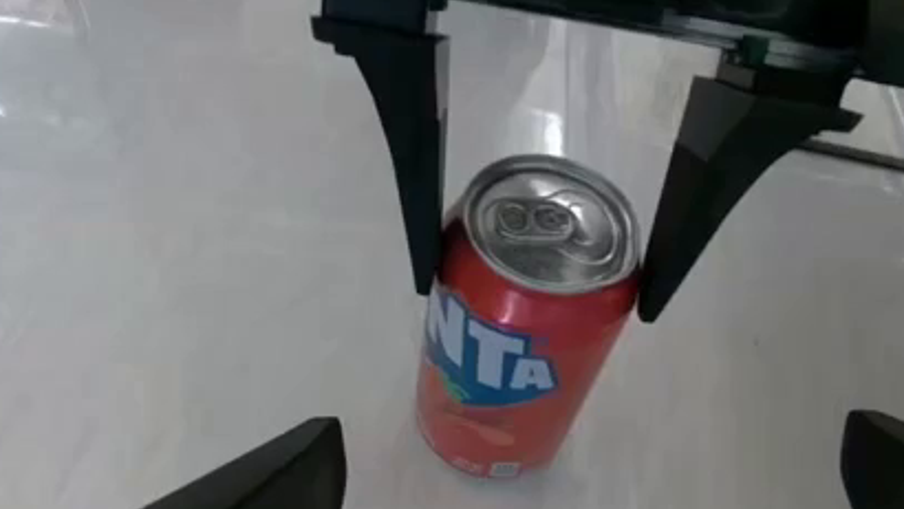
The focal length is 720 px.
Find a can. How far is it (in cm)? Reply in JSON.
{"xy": [534, 291], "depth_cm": 20.3}
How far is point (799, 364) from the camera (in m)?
0.36
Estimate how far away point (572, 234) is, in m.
0.21
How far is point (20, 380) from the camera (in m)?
0.27
